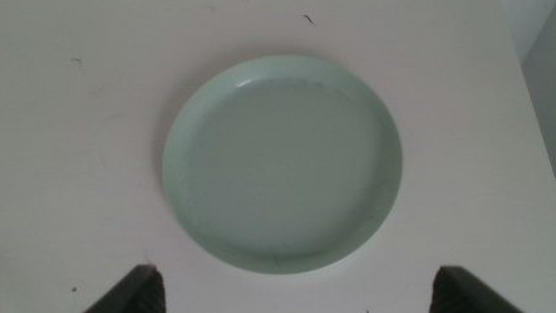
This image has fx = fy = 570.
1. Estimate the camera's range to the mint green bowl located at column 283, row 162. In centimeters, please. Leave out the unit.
46.2
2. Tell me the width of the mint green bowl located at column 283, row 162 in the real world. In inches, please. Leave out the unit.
7.4
